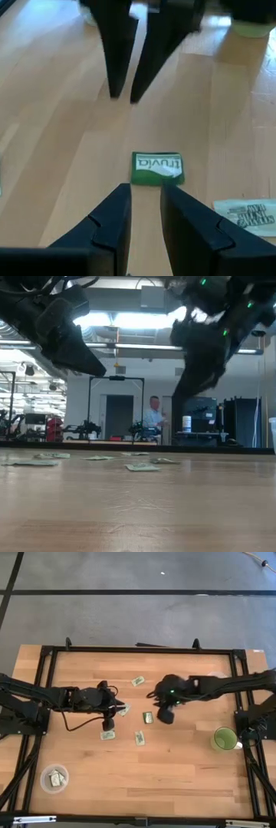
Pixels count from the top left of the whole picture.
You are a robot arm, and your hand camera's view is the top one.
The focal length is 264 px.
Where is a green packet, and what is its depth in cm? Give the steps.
Position in the image: (157, 168)
Edge pixels: (130, 168), (182, 170)
Span in the image = √((182 - 130)² + (170 - 168)²) = 52 px
True span ≈ 5.3 cm
Depth = focal length × true span / span in the image = 264 × 5.3 / 52 = 26.9 cm
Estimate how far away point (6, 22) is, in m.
0.470
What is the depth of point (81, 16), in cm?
47.1
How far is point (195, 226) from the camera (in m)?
0.067
